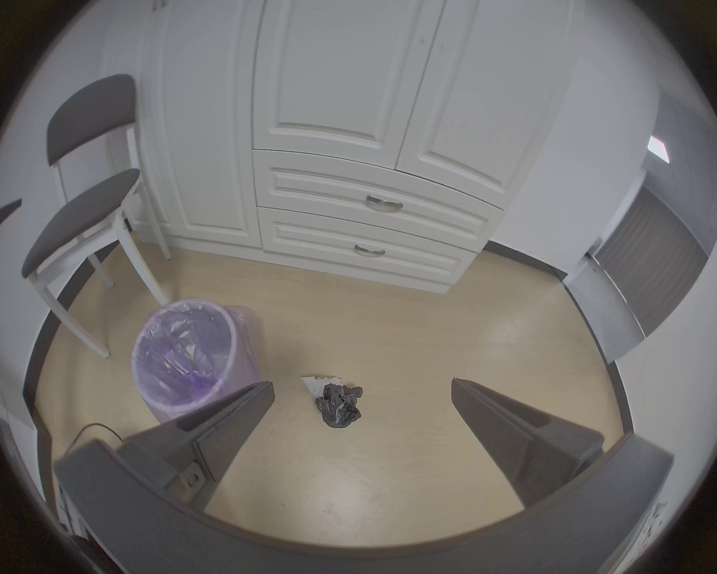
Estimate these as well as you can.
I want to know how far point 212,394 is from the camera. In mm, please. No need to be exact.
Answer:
around 232 millimetres
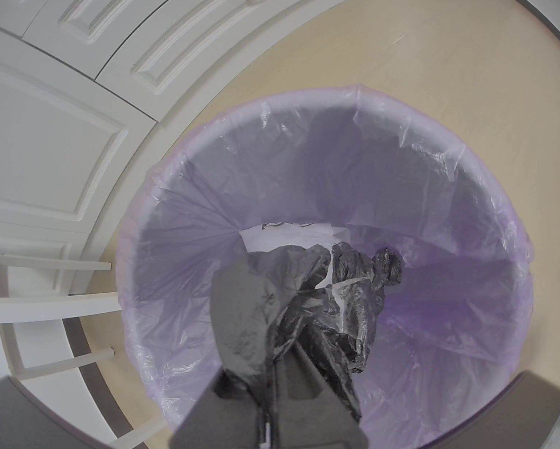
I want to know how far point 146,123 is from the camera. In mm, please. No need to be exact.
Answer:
around 345 millimetres
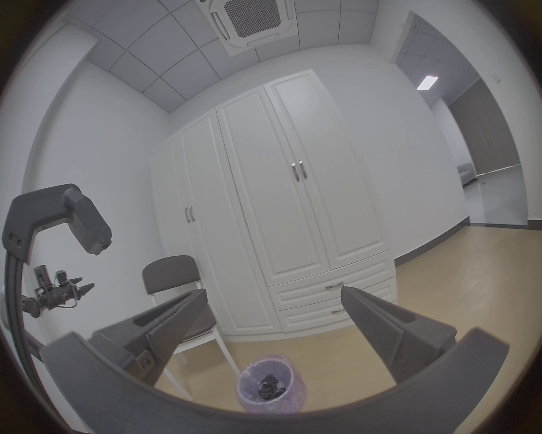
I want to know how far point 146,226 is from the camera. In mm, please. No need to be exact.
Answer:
around 1127 millimetres
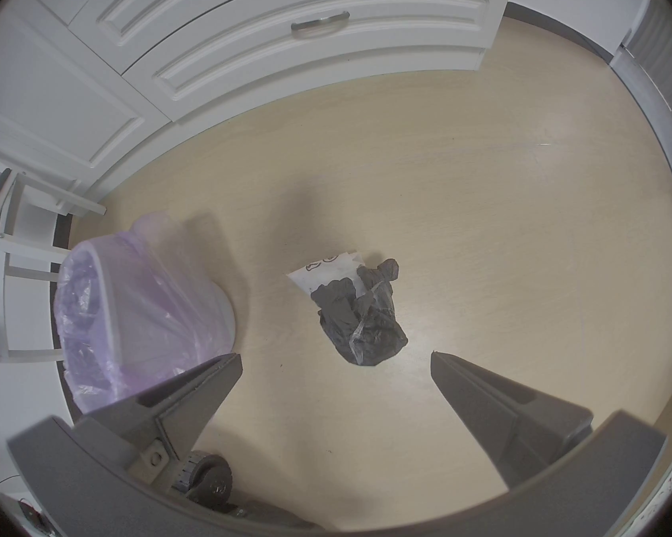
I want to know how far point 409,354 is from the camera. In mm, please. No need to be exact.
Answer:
around 306 millimetres
